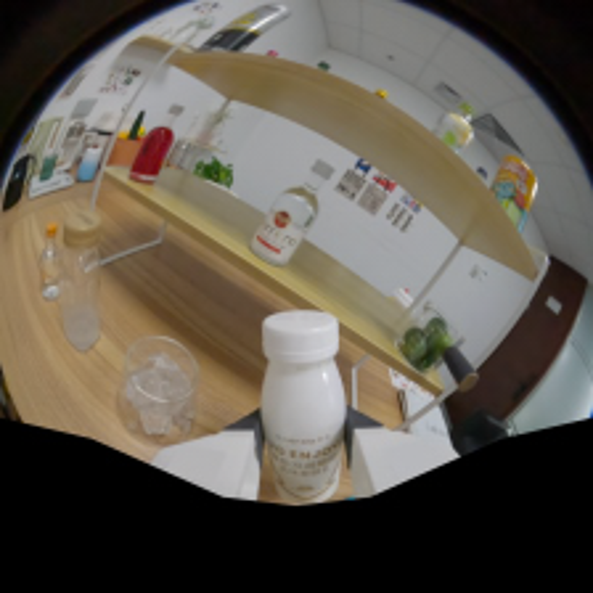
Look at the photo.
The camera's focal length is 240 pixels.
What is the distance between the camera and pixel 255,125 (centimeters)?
164.2 centimeters

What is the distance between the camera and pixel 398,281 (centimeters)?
199.1 centimeters

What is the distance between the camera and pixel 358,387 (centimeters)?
40.7 centimeters

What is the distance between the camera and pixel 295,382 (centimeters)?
9.3 centimeters

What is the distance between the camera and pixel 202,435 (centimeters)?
19.0 centimeters

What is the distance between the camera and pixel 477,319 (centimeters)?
195.6 centimeters

